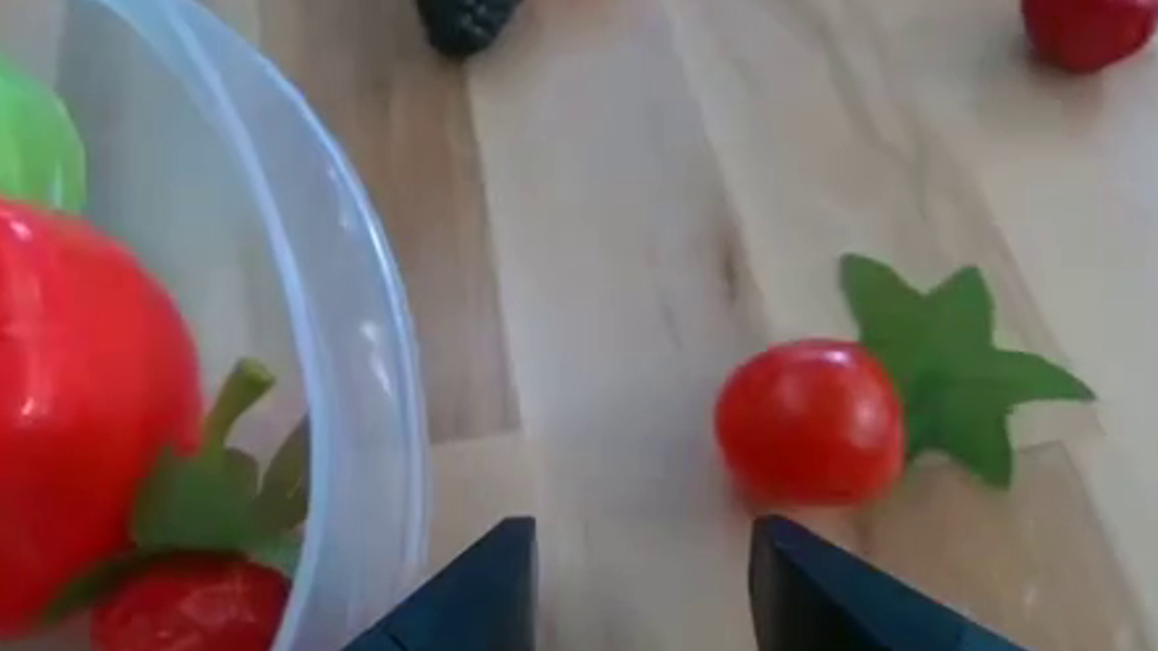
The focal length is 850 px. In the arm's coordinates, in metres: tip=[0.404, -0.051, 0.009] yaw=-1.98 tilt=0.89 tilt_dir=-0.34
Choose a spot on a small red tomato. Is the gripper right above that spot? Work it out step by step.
Small red tomato: at (812, 423)
Going straight down, the gripper lands at: (657, 590)
Offset right in the image ≈ 0.021 m
Offset up in the image ≈ 0.017 m
Image right, in the arm's axes = (cos(yaw), sin(yaw)) = (cos(-1.98), sin(-1.98)) = (-0.398, -0.917)
Image up, in the arm's axes = (-sin(yaw), cos(yaw)) = (0.917, -0.398)
Move = offset right · image right + offset up · image up = 0.021 · (-0.398, -0.917) + 0.017 · (0.917, -0.398) = (0.007, -0.026) m
Target = tip + move = (0.404, -0.051) + (0.007, -0.026) = (0.411, -0.077) m
Distance to move = √(0.007² + (-0.026)²) = 0.027 m
Lined up (within 0.02 m)? 0.027 ≥ 0.02, so no
